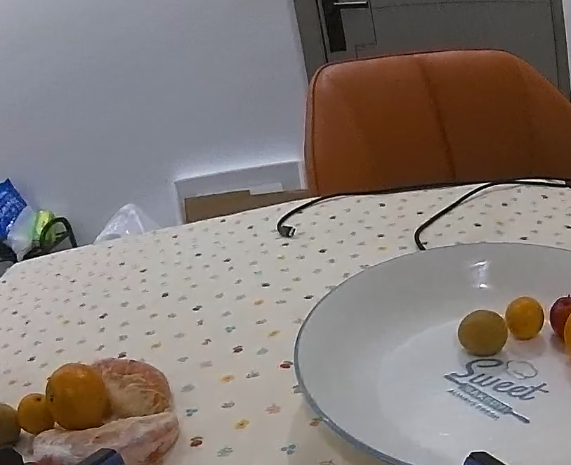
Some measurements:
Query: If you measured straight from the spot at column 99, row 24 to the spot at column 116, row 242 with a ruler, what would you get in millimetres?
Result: 1416 millimeters.
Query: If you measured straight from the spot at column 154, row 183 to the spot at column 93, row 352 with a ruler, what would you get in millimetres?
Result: 1588 millimeters.
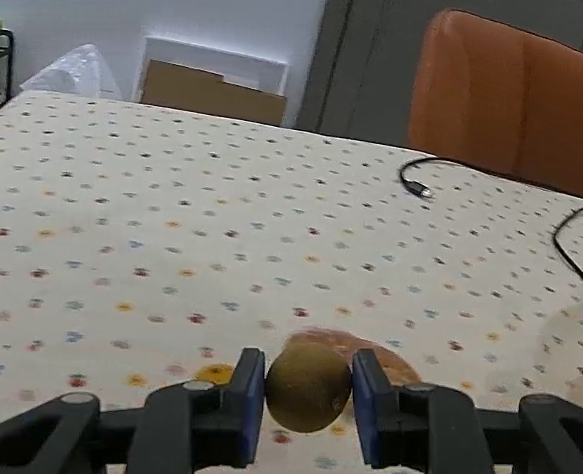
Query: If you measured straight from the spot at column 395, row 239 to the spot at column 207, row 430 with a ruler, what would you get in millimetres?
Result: 310 millimeters.
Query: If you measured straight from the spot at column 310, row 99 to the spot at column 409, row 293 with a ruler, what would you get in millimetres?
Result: 1469 millimeters.
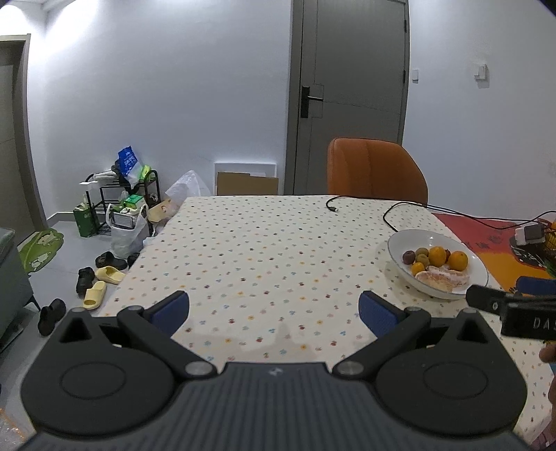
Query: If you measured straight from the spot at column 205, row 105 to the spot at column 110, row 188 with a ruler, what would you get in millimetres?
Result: 1075 millimeters.
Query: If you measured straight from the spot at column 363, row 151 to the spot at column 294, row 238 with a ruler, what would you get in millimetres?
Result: 544 millimeters.
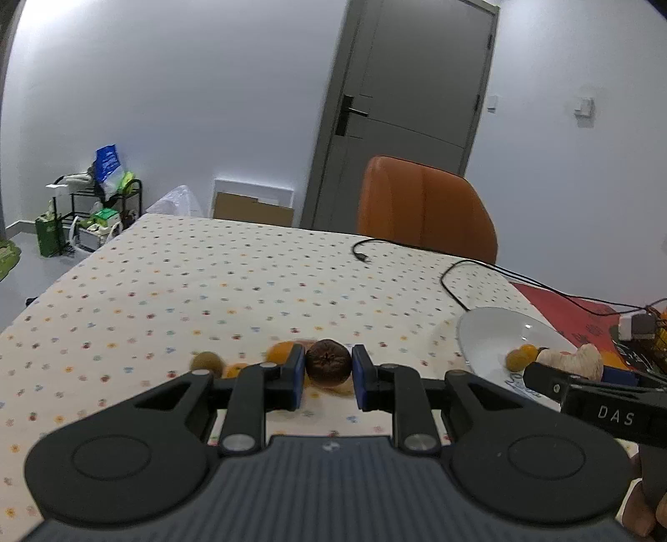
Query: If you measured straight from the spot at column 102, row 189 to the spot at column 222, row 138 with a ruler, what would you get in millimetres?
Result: 780 millimeters.
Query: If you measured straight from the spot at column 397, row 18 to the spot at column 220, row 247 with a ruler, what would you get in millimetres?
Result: 1712 millimeters.
